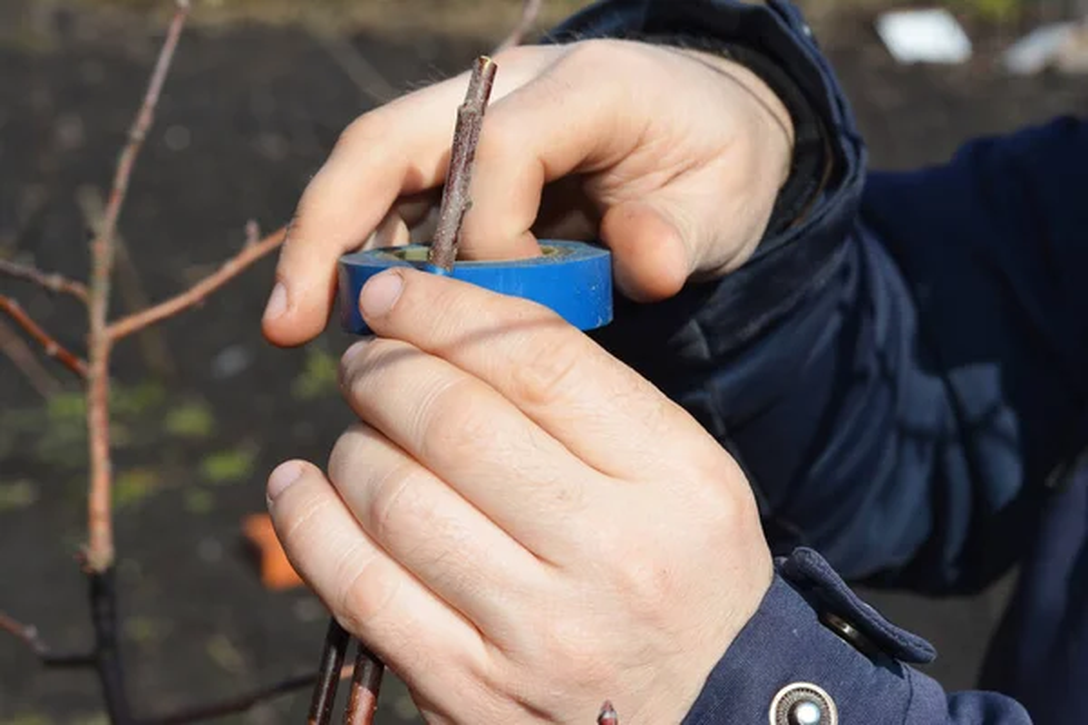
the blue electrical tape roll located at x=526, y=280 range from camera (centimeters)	48.3
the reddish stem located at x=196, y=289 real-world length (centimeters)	6.2
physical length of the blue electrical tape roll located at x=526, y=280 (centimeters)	6.3
